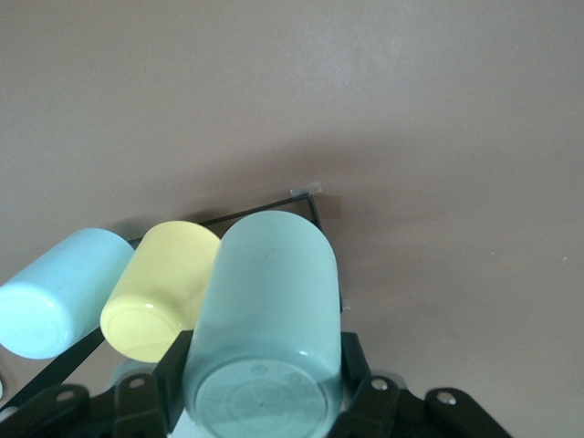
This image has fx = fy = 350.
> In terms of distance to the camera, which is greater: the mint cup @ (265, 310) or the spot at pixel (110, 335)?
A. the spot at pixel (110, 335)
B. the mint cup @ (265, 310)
A. the spot at pixel (110, 335)
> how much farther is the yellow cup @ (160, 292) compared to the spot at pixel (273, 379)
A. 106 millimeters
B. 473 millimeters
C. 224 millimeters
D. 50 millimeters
A. 106 millimeters
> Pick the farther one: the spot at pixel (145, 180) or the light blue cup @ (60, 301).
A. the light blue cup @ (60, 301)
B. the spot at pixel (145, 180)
B. the spot at pixel (145, 180)
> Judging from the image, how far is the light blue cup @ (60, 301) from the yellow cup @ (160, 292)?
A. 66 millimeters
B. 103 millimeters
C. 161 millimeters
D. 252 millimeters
A. 66 millimeters
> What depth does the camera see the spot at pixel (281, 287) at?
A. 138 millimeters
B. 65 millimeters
A. 138 millimeters
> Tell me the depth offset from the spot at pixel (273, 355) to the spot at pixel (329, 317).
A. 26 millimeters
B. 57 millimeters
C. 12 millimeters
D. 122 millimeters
A. 26 millimeters
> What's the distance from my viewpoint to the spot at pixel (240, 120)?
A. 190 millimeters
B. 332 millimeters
B. 332 millimeters
